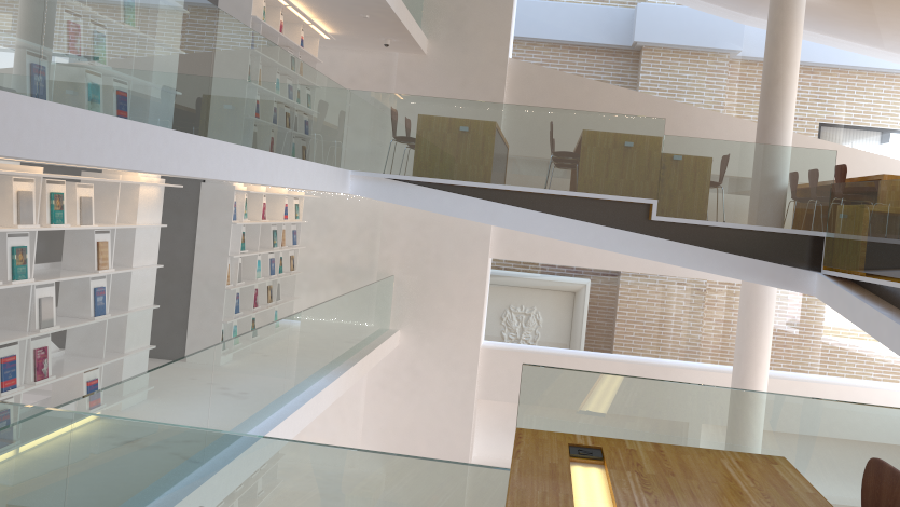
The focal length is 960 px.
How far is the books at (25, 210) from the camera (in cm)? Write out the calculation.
Endpoints: (24, 190), (25, 225)
Actual size ≈ 20.8 cm
Size in the image = √((25 - 24)² + (225 - 190)²) = 35 px
Distance = focal length · actual size / size in the image = 960 · 20.8 / 35 = 570.5 cm
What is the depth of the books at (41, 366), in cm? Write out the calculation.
Endpoints: (41, 346), (42, 380)
Actual size ≈ 21.3 cm
Size in the image = √((42 - 41)² + (380 - 346)²) = 34 px
Distance = focal length · actual size / size in the image = 960 · 21.3 / 34 = 601.4 cm
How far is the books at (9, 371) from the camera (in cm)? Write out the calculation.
Endpoints: (8, 355), (8, 390)
Actual size ≈ 21.1 cm
Size in the image = 390 - 355 = 35 px
Distance = focal length · actual size / size in the image = 960 · 21.1 / 35 = 578.7 cm
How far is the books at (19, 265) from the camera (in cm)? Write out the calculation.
Endpoints: (19, 245), (20, 280)
Actual size ≈ 20.9 cm
Size in the image = √((20 - 19)² + (280 - 245)²) = 35 px
Distance = focal length · actual size / size in the image = 960 · 20.9 / 35 = 573.3 cm
